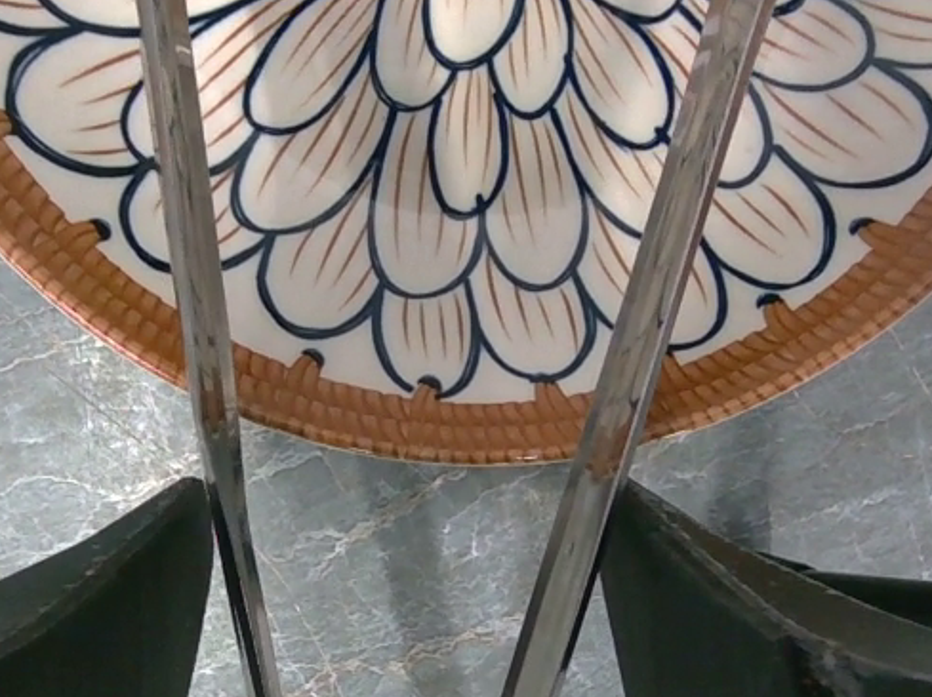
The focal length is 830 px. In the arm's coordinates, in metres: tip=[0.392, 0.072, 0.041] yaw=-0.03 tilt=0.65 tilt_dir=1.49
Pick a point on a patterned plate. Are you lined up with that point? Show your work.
Patterned plate: pixel (443, 79)
Spot straight below the gripper: (400, 444)
Offset right in the image: about 0.008 m
Offset up in the image: about 0.073 m
Image right, in the arm's axes = (cos(yaw), sin(yaw)) = (cos(-0.03), sin(-0.03)) = (1.000, -0.030)
Image up, in the arm's axes = (-sin(yaw), cos(yaw)) = (0.030, 1.000)
Move = offset right * image right + offset up * image up = 0.008 * (1.000, -0.030) + 0.073 * (0.030, 1.000) = (0.010, 0.073) m
New position = tip + move = (0.392, 0.072) + (0.010, 0.073) = (0.402, 0.145) m
Length of the move = sqrt(0.010^2 + 0.073^2) = 0.074 m
Lined up (within 0.02 m)? 0.074 >= 0.02, so no
